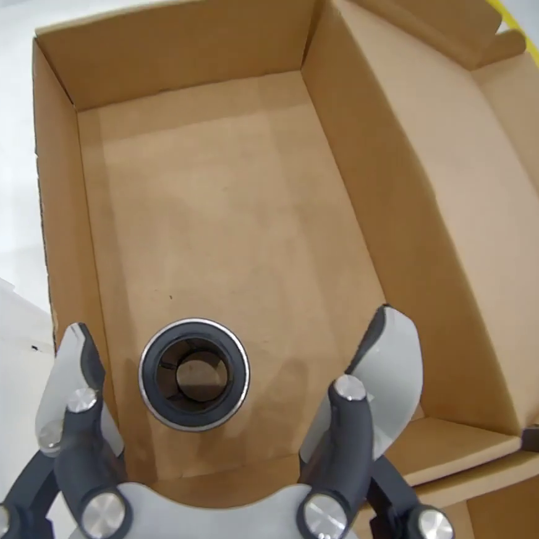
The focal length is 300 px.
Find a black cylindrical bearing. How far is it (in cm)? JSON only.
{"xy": [195, 364], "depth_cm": 19.1}
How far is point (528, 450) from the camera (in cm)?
13.0
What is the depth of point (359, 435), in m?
0.074
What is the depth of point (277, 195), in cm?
22.8
